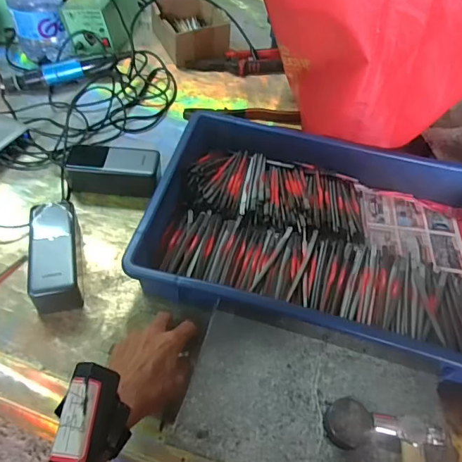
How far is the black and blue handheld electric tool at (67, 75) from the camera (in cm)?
76.1
